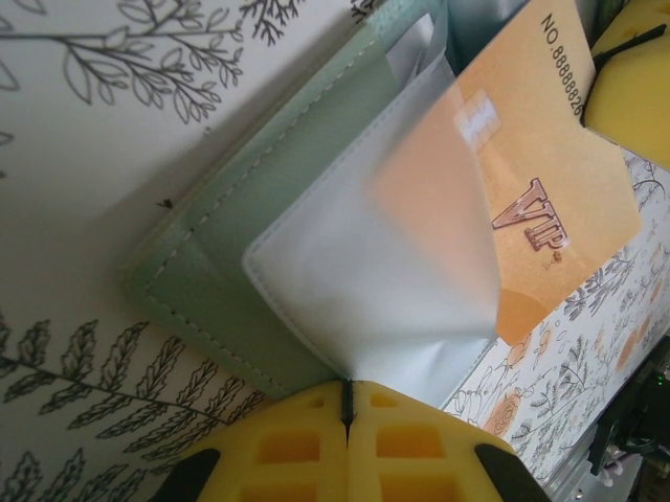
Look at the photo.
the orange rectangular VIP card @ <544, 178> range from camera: 3.8 inches
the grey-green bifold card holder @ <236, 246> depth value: 2.6 inches
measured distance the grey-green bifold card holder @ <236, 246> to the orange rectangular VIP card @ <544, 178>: 3.0 inches
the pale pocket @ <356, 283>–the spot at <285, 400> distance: 1.0 inches
